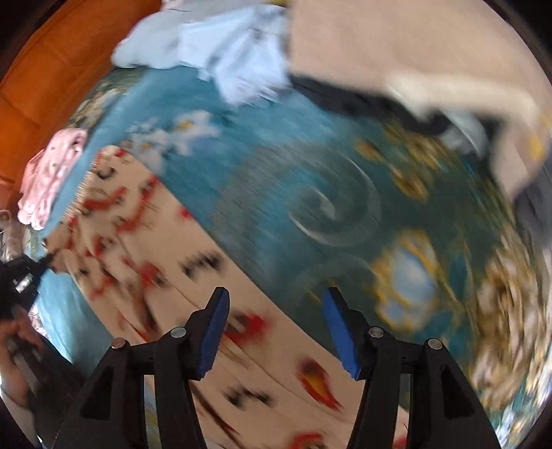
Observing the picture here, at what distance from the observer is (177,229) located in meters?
0.20

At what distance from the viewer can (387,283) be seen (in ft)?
0.51

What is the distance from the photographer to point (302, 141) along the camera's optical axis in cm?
20.5

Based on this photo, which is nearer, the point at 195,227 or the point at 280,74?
the point at 195,227

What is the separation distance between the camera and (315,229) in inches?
6.98

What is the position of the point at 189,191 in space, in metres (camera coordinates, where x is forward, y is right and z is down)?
(0.214, -0.093, -0.049)

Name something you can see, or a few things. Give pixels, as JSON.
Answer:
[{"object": "trousers", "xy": [165, 276]}]

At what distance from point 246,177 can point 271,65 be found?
0.593 feet

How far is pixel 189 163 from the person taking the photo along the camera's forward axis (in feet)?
0.74

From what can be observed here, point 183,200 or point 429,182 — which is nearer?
point 429,182

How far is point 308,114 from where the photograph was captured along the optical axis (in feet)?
0.70

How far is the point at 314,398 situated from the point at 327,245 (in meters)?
0.13

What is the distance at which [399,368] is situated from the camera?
0.05m

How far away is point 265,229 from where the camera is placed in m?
0.18

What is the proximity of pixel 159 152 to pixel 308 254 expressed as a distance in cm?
24.3

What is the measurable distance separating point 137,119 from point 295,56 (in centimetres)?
30.8

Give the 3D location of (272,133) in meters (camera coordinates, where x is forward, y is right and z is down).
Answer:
(0.215, -0.002, -0.114)

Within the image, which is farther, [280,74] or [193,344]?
[280,74]
